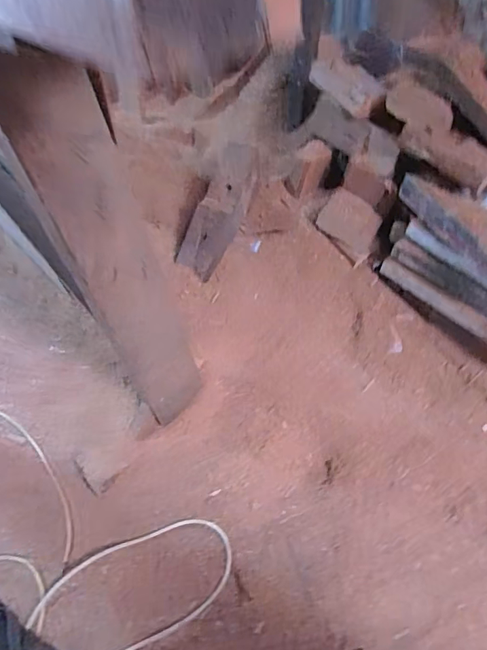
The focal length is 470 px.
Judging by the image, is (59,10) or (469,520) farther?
(469,520)

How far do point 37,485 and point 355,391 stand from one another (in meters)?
0.665

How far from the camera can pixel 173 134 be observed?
1.352 metres

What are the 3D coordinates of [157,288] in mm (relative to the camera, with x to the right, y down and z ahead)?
(-161, -76, 1038)

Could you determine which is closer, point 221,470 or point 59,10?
point 59,10

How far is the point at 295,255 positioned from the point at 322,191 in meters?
0.166

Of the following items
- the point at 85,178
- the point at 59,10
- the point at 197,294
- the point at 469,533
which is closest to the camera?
the point at 59,10

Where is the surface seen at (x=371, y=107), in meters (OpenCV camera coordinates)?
(0.286, -0.463, 0.980)

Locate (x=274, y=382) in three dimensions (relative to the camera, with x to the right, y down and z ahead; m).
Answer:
(0.080, 0.123, 0.996)

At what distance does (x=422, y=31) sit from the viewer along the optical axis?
3.409ft

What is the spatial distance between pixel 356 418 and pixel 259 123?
2.669 feet

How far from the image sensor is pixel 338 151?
103.9cm

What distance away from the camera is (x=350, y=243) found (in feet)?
3.545

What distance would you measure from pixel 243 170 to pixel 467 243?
0.540m

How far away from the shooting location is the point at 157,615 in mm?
844

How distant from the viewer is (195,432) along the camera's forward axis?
38.38 inches

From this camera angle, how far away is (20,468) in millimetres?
1053

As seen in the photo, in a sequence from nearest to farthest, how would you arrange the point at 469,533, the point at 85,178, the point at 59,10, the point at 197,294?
1. the point at 59,10
2. the point at 85,178
3. the point at 469,533
4. the point at 197,294

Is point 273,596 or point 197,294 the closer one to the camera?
point 273,596

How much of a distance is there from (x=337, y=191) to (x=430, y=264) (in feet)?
0.924

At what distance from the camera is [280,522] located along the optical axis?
908 mm

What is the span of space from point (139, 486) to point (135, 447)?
0.076 meters

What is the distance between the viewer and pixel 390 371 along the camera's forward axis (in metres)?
0.997
